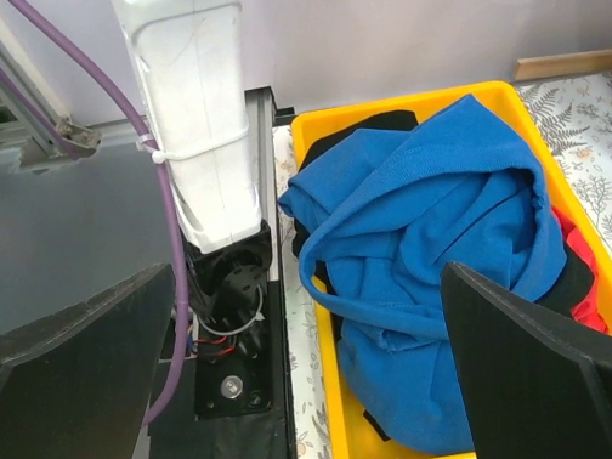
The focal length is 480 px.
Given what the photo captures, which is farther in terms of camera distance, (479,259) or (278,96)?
(278,96)

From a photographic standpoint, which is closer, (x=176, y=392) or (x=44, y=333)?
(x=44, y=333)

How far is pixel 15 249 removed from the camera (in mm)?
564

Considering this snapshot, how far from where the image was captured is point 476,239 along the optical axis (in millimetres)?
317

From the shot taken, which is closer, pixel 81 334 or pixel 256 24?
pixel 81 334

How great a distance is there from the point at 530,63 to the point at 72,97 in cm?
59.6

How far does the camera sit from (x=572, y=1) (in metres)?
0.57

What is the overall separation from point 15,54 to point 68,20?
0.08m

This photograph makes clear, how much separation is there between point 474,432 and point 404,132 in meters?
0.27

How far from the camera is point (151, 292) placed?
129 mm

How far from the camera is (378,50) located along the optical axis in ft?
2.00

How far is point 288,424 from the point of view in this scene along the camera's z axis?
1.387ft

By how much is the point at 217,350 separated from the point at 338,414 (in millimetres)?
147

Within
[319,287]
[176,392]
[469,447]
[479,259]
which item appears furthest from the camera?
[176,392]

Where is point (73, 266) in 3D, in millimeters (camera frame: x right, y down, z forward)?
(-262, 42, 538)

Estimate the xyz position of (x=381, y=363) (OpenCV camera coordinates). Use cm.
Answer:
(5.5, 9.6, 34.5)

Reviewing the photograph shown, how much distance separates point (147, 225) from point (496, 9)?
49.6 cm

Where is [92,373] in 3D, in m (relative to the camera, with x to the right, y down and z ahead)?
(-0.043, 0.029, 0.096)

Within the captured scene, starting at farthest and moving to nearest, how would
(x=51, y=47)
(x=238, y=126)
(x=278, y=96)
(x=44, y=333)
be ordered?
(x=278, y=96)
(x=51, y=47)
(x=238, y=126)
(x=44, y=333)

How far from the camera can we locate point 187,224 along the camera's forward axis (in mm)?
323

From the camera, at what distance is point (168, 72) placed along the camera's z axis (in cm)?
23.8

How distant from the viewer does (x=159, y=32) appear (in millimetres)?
219

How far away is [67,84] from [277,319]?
1.373 ft
